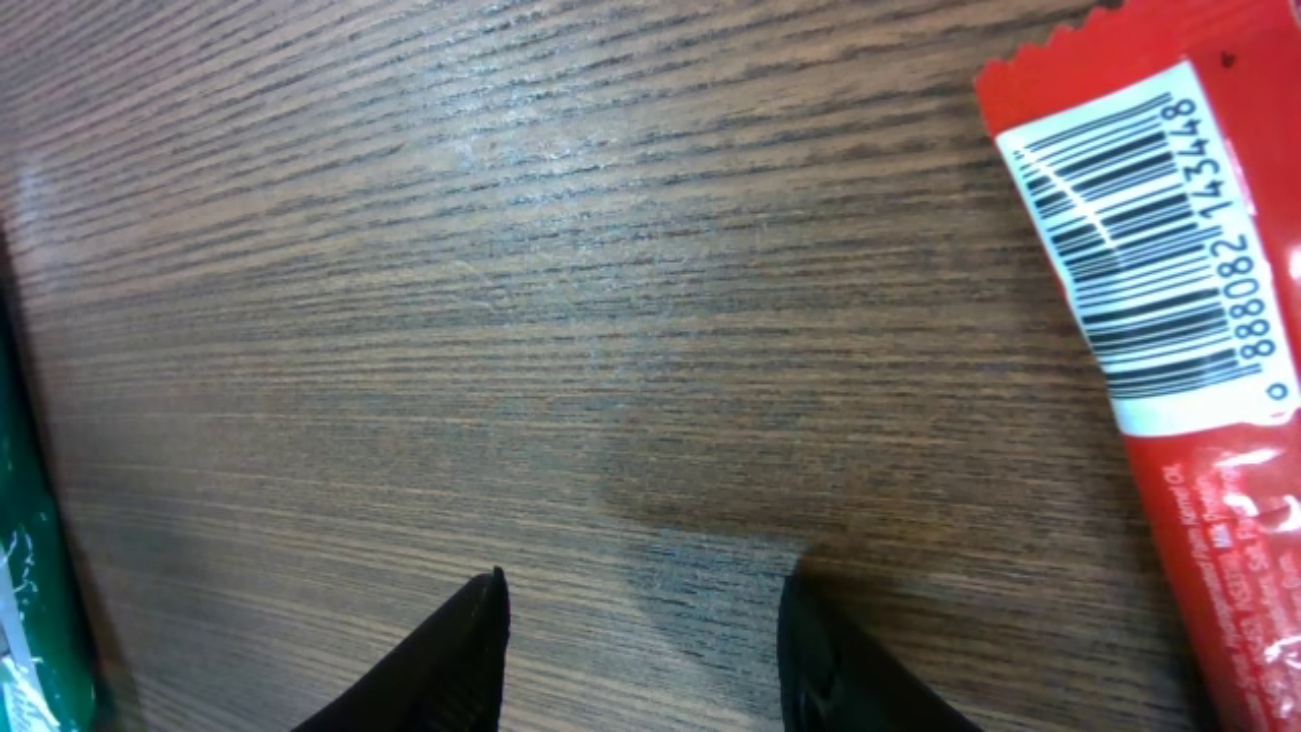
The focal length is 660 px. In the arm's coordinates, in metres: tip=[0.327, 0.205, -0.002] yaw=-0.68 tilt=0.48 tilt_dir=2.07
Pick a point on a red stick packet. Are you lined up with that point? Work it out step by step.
Red stick packet: at (1145, 110)
Spot straight below the gripper: (673, 569)
Offset right in the image ≈ 0.049 m
Offset up in the image ≈ 0.065 m
Image right, in the arm's axes = (cos(yaw), sin(yaw)) = (cos(-0.68), sin(-0.68)) = (0.778, -0.629)
Image up, in the arm's axes = (-sin(yaw), cos(yaw)) = (0.629, 0.778)
Move = offset right × image right + offset up × image up = 0.049 × (0.778, -0.629) + 0.065 × (0.629, 0.778) = (0.079, 0.020) m
New position = tip + move = (0.327, 0.205) + (0.079, 0.020) = (0.406, 0.225) m
Distance to move = √(0.079² + 0.020²) = 0.081 m
Lined up (within 0.02 m)? 0.081 ≥ 0.02, so no
